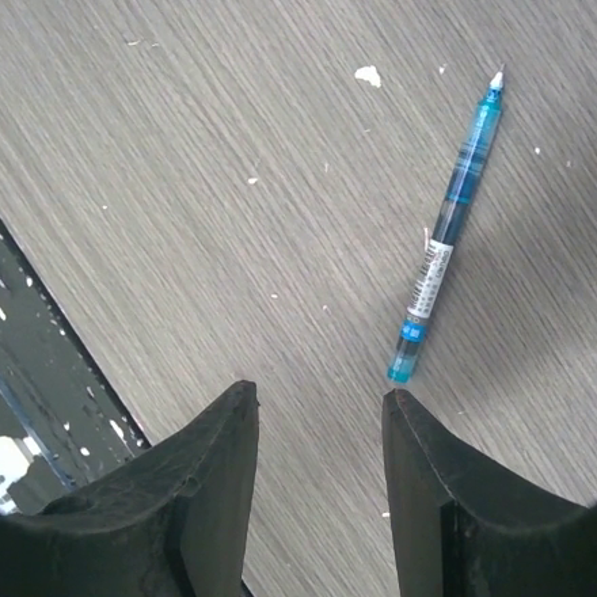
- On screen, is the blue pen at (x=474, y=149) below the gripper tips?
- No.
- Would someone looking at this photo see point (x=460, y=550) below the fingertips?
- Yes.
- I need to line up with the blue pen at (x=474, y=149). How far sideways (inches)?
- Approximately 2 inches right.
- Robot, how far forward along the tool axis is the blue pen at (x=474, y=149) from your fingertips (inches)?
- Roughly 4 inches.
